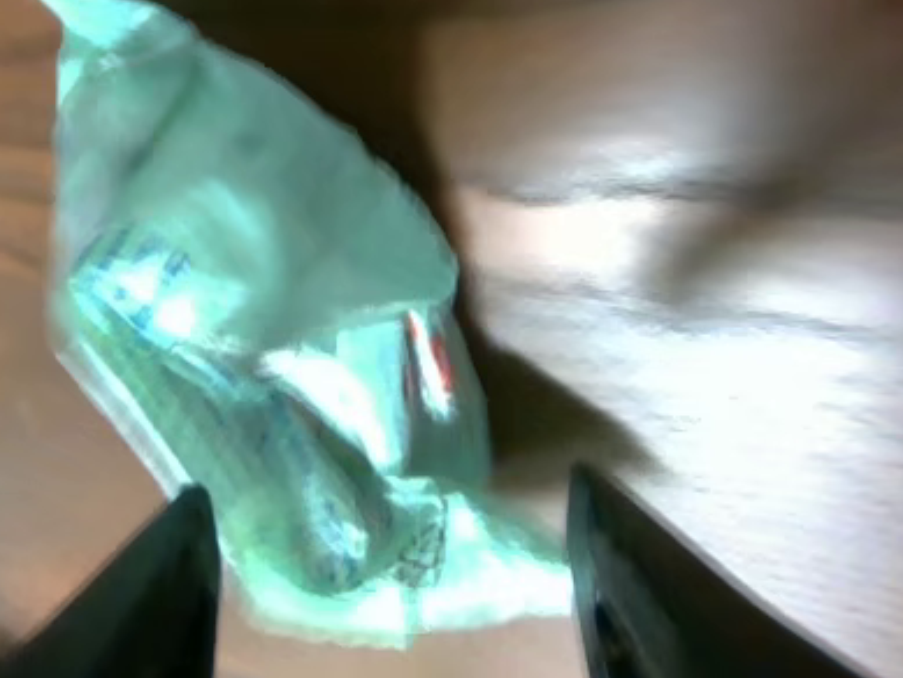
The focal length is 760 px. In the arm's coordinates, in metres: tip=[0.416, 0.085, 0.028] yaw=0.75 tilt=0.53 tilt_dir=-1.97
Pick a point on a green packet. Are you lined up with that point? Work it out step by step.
Green packet: at (254, 265)
Spot straight below the gripper: (426, 441)
Error right in the image ~ -0.021 m
Error up in the image ~ 0.029 m
Image right, in the arm's axes = (cos(yaw), sin(yaw)) = (cos(0.75), sin(0.75)) = (0.732, 0.682)
Image up, in the arm's axes = (-sin(yaw), cos(yaw)) = (-0.682, 0.732)
Move = error right * image right + error up * image up = -0.021 * (0.732, 0.682) + 0.029 * (-0.682, 0.732) = (-0.035, 0.007) m
Goal = tip + move = (0.416, 0.085) + (-0.035, 0.007) = (0.381, 0.092) m
Length of the move = sqrt((-0.035)**2 + 0.007**2) = 0.036 m
Lined up (within 0.02 m)? 0.036 >= 0.02, so no
